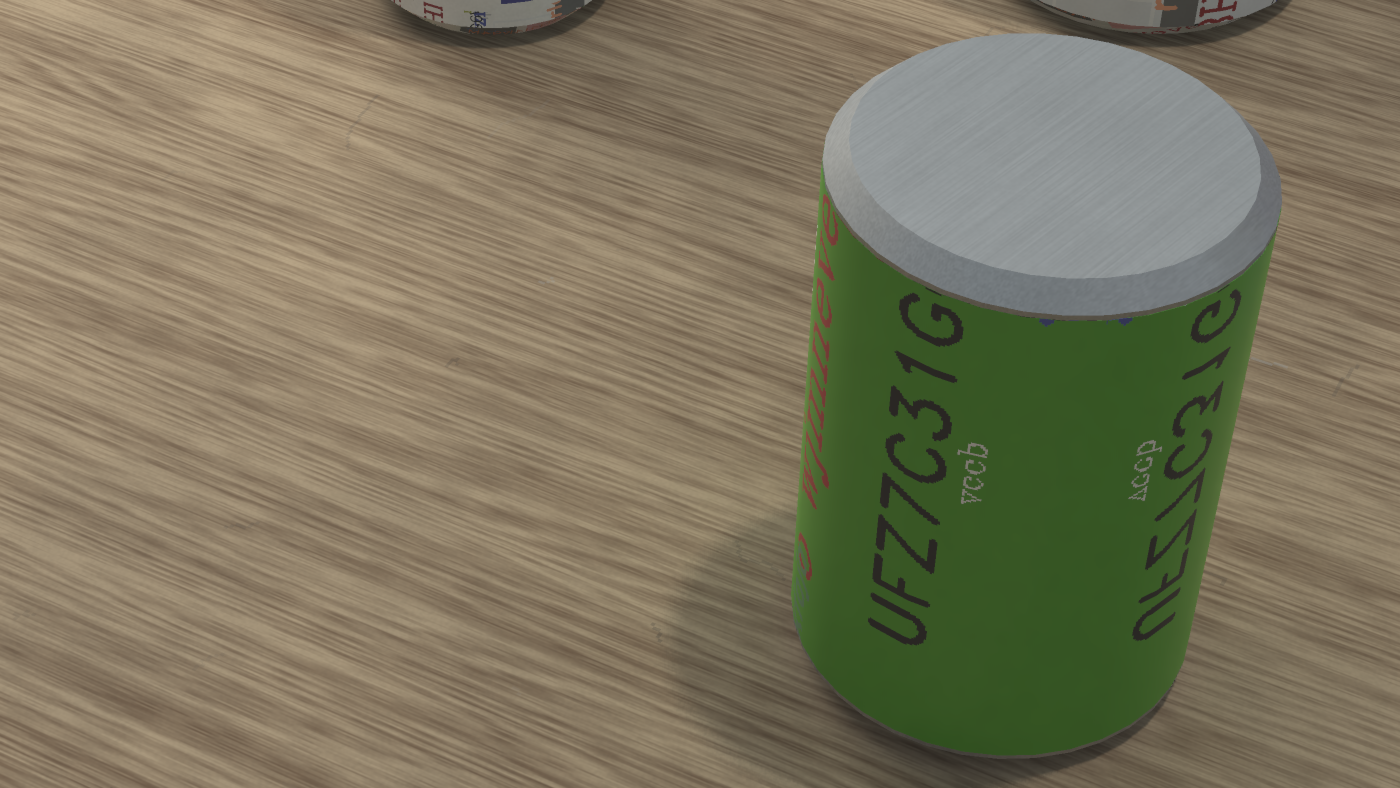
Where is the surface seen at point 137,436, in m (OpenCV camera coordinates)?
(-0.112, 0.008, 0.535)

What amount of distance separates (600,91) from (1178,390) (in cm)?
23.9

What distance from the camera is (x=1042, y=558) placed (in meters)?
0.440

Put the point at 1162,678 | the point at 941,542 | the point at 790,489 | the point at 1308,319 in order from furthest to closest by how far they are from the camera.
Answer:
the point at 1308,319 → the point at 790,489 → the point at 1162,678 → the point at 941,542

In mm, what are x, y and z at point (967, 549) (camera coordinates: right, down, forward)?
(44, 26, 441)

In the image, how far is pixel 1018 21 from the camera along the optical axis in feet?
2.149

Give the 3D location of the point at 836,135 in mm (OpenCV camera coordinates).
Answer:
(22, -42, 435)

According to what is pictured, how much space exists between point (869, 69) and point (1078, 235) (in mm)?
231

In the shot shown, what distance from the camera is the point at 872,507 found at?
0.448 meters

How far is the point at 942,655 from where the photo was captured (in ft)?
1.505

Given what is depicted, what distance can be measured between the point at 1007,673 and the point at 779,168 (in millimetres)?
183

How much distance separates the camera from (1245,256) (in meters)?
0.416

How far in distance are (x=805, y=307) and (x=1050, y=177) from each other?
15.1 cm

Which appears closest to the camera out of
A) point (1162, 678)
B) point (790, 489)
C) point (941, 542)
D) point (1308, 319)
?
point (941, 542)

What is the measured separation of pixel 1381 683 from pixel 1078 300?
13.1cm

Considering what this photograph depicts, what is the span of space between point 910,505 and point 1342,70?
0.833 ft

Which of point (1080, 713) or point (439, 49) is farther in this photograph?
point (439, 49)

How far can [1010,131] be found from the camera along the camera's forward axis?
433mm

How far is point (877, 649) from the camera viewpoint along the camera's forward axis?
467 mm

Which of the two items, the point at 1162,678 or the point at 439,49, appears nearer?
the point at 1162,678

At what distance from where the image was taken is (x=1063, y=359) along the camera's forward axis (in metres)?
0.411

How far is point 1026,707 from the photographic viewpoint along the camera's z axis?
0.464 meters
